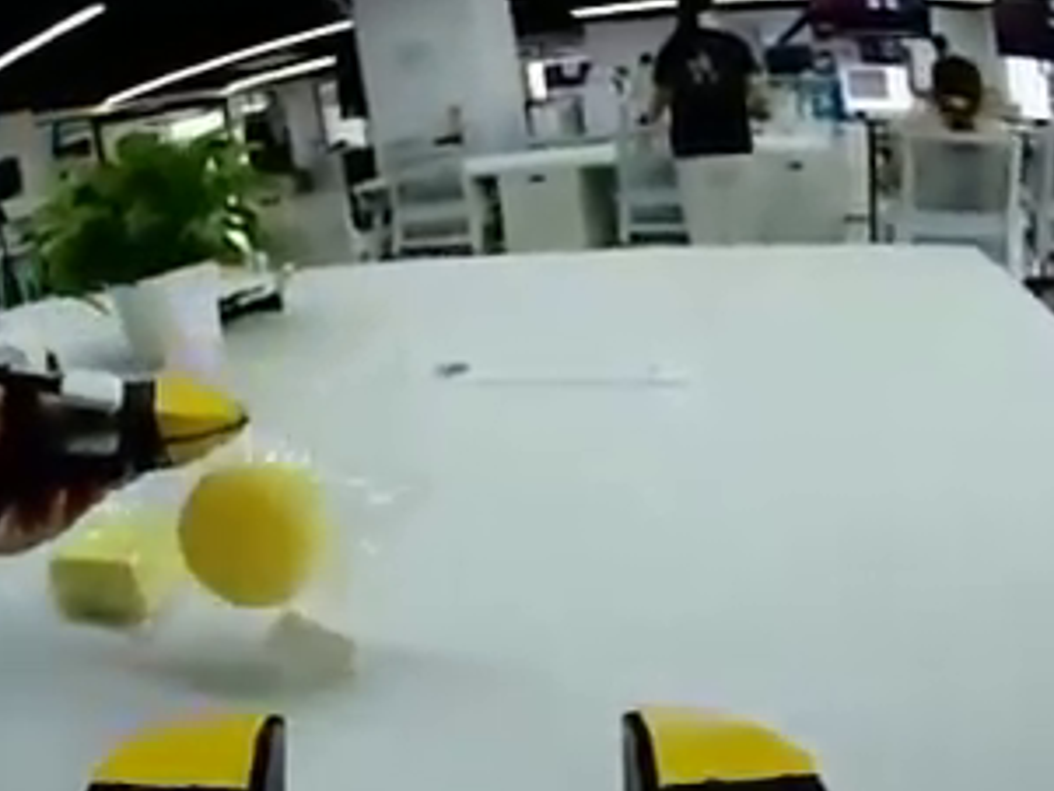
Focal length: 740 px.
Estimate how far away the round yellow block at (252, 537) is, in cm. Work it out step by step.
Actual span ≈ 7.3 cm
Edges: (252, 463), (252, 607)
Span in the image = 607 − 463 = 144 px
Depth = focal length × actual span / span in the image = 740 × 7.3 / 144 = 37.5 cm
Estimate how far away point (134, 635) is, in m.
0.410
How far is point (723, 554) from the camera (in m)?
0.402
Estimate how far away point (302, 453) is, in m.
0.632
